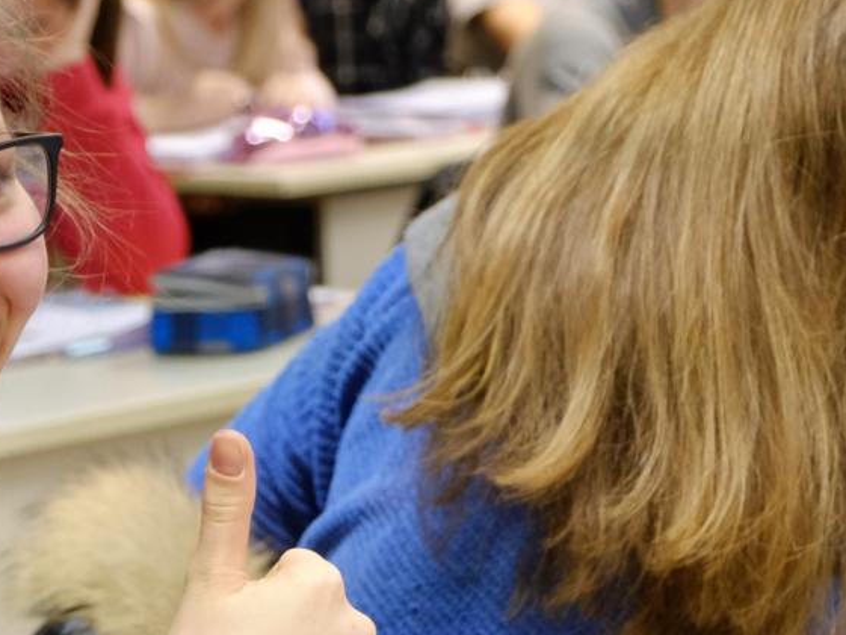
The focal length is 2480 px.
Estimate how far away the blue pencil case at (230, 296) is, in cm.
324.8
